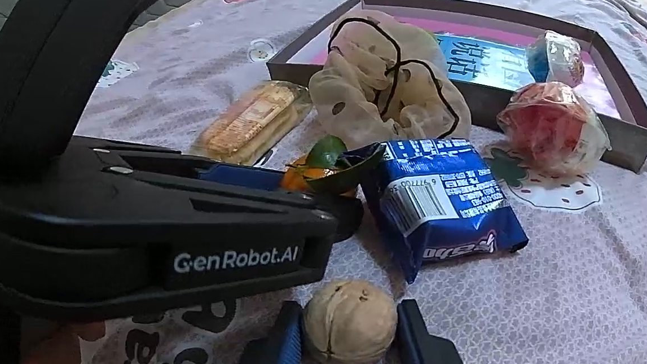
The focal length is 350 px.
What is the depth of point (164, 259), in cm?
5.5
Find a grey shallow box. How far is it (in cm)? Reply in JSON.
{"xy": [632, 131], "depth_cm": 16.9}
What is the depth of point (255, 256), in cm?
7.3
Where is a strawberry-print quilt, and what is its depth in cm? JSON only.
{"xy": [616, 319], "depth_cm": 11.4}
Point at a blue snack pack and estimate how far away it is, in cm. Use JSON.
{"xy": [434, 200], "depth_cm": 13.3}
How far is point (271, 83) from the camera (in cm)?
23.4
